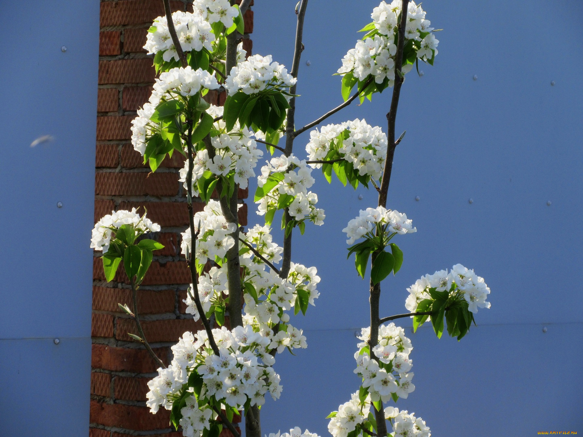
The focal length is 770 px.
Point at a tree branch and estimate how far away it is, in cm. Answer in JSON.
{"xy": [195, 244], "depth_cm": 136.4}
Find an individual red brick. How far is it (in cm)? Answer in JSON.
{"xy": [156, 329], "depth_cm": 193.4}
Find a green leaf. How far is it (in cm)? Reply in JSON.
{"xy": [233, 108], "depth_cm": 137.2}
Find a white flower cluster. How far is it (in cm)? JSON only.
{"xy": [216, 373], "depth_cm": 129.3}
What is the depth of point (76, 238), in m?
2.110
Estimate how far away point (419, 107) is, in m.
2.661
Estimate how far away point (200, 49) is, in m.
1.385
